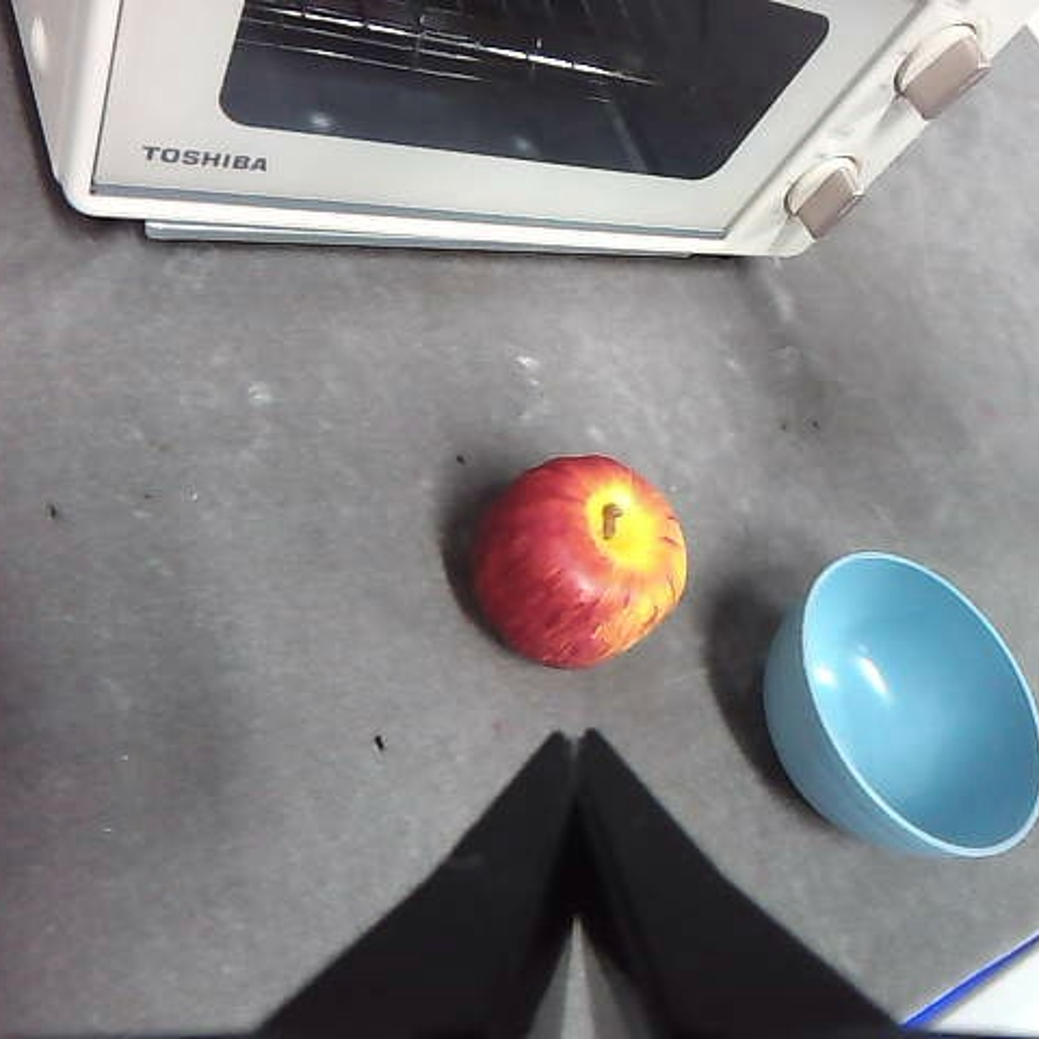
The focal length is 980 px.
What's the grasp width for the apple, in inches? Roughly is fine.
Answer:
3in
The blue bowl and the oven: which of them is farther from the lens?
Answer:
The blue bowl
So how far is the oven @ (477,85) from the apple @ (579,559), in inches? Roughly is fine.
Answer:
7in
